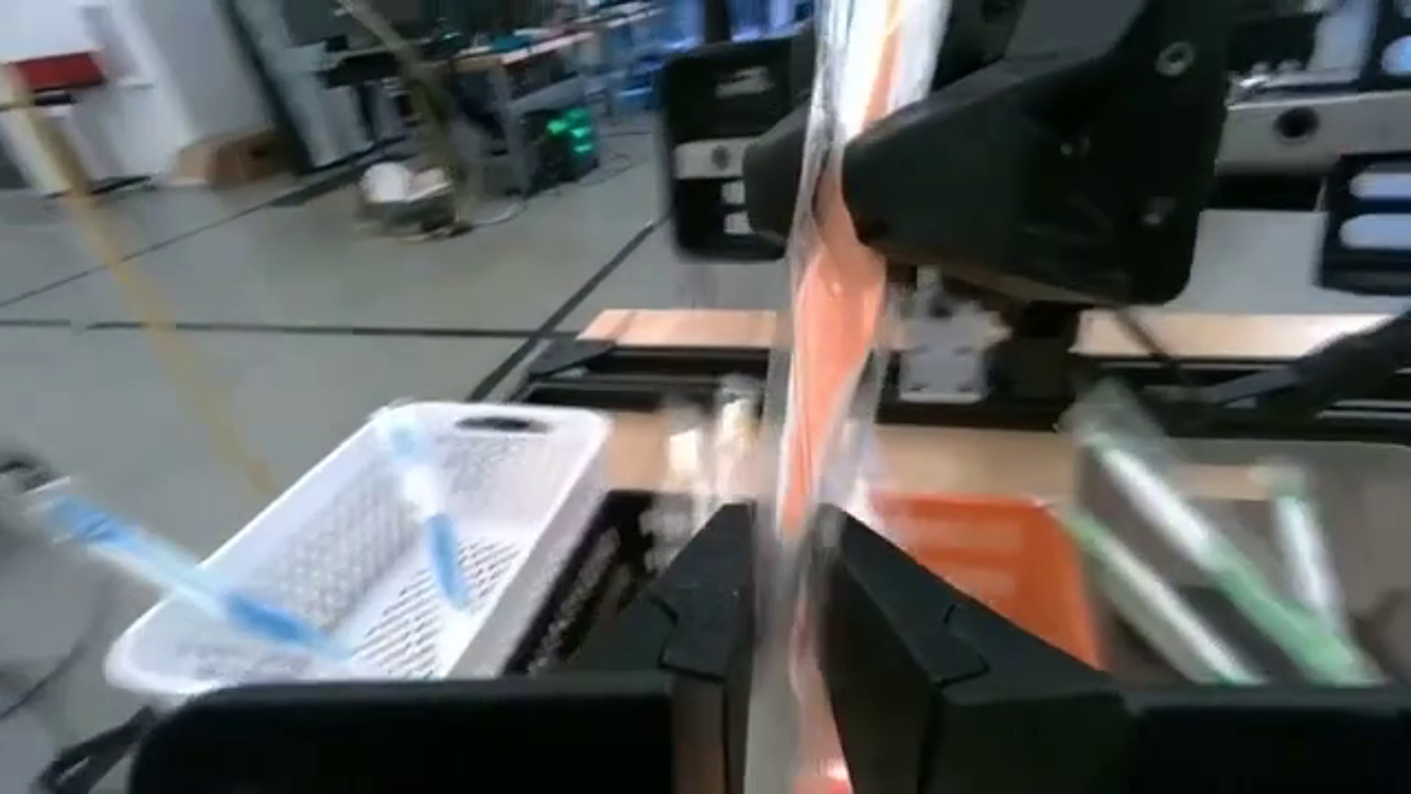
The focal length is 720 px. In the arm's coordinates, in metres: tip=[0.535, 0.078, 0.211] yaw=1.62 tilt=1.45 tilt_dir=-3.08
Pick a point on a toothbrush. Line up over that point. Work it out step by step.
Toothbrush: at (393, 422)
Spot straight below the gripper: (777, 528)
Gap right in the picture ≈ -0.202 m
Gap up in the picture ≈ 0.261 m
Picture right, in the arm's axes = (cos(yaw), sin(yaw)) = (cos(1.62), sin(1.62)) = (-0.049, 0.999)
Picture up, in the arm's axes = (-sin(yaw), cos(yaw)) = (-0.999, -0.049)
Move = gap right × picture right + gap up × picture up = -0.202 × (-0.049, 0.999) + 0.261 × (-0.999, -0.049) = (-0.251, -0.215) m
Target = tip + move = (0.535, 0.078) + (-0.251, -0.215) = (0.284, -0.137) m
Distance to move = √((-0.251)² + (-0.215)²) = 0.330 m
Lined up already (within 0.02 m)? 0.330 ≥ 0.02, so no
